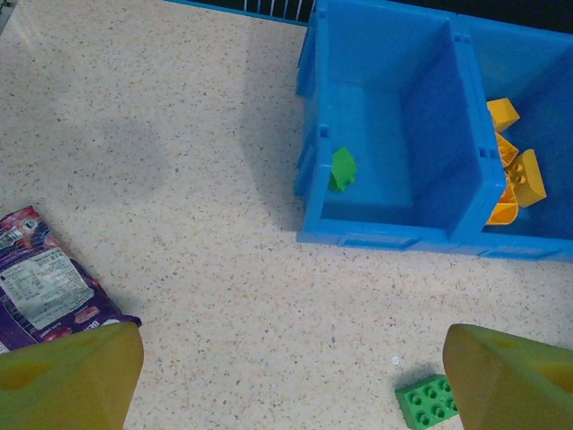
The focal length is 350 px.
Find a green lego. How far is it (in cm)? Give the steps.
Pixel: (343, 174)
Edge pixels: (341, 191), (346, 148)
Apparent size = √((346 - 341)² + (191 - 148)²) = 43 px
Actual size ≈ 4.6 cm
Distance = focal length × actual size / apparent size = 350 × 4.6 / 43 = 37.4 cm
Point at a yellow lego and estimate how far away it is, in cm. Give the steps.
Pixel: (504, 114)
Edge pixels: (495, 99), (509, 126)
Apparent size = √((509 - 495)² + (126 - 99)²) = 30 px
Actual size ≈ 3.9 cm
Distance = focal length × actual size / apparent size = 350 × 3.9 / 30 = 45.5 cm
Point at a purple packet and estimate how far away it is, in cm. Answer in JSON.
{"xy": [50, 299], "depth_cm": 28.2}
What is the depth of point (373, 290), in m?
0.355
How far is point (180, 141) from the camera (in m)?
0.380
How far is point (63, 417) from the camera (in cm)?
6.4
